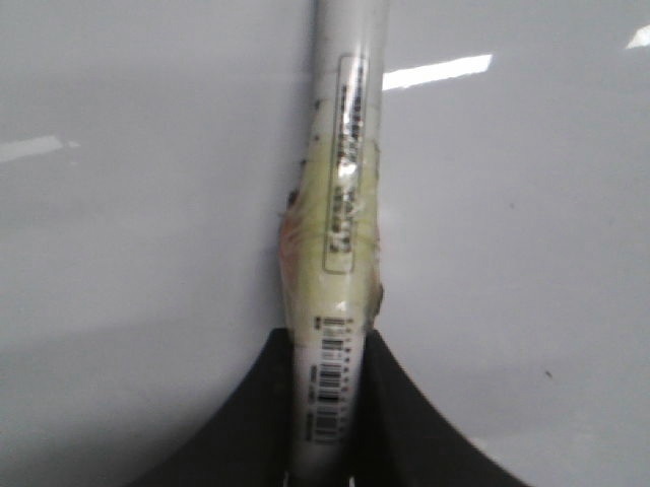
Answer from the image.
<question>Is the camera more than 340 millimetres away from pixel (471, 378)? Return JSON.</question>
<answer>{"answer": false}</answer>
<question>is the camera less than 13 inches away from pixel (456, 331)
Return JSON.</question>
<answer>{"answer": true}</answer>
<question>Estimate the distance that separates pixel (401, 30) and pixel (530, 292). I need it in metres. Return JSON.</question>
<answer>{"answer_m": 0.076}</answer>
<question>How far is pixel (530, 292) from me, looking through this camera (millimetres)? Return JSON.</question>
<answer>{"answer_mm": 135}</answer>
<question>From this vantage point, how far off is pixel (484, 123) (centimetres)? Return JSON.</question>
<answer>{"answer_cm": 12.5}</answer>
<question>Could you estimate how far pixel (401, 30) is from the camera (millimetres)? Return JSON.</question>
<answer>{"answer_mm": 120}</answer>
